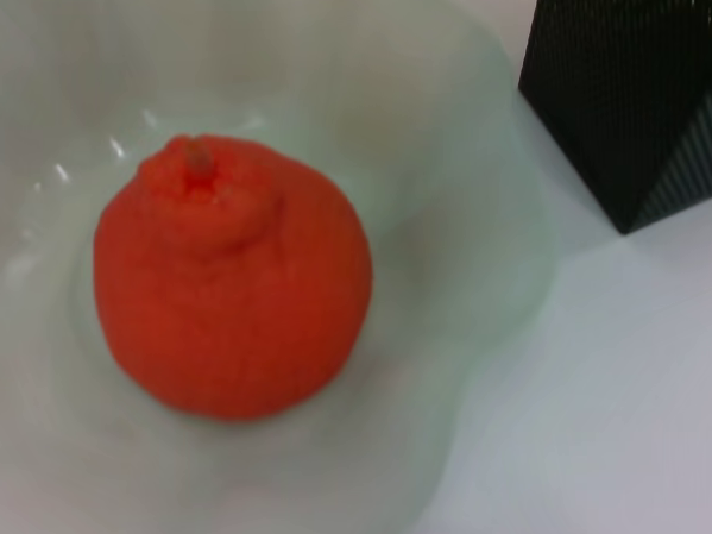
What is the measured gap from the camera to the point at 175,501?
0.22 m

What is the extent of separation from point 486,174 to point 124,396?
13.4 centimetres

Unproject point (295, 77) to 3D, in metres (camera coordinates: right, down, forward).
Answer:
(-0.022, -0.068, 0.262)

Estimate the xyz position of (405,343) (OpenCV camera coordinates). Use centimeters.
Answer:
(1.6, 2.4, 22.6)

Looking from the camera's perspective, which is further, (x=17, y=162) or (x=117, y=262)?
(x=17, y=162)

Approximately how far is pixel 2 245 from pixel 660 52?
0.22 meters

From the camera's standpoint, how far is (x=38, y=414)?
0.23 metres

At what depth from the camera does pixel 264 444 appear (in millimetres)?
224

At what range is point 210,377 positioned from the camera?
0.641 feet

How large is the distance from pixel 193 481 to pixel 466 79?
0.490 ft

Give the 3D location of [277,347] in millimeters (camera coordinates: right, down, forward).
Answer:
(-21, 22, 194)

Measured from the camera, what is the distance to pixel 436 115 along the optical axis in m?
0.23

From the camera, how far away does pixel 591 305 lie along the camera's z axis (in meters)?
0.24

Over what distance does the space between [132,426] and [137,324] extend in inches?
2.04

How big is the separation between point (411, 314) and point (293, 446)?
55 mm

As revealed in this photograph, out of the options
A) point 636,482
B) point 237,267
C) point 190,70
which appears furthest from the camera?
point 190,70

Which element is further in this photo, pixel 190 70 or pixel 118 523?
pixel 190 70

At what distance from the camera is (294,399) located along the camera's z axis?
8.34 inches

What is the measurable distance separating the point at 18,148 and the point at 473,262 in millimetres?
165

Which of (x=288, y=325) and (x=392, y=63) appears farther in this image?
(x=392, y=63)

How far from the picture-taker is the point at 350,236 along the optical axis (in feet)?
0.69

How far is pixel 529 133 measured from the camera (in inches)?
10.60

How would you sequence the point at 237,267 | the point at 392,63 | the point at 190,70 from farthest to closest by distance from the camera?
the point at 190,70 > the point at 392,63 > the point at 237,267
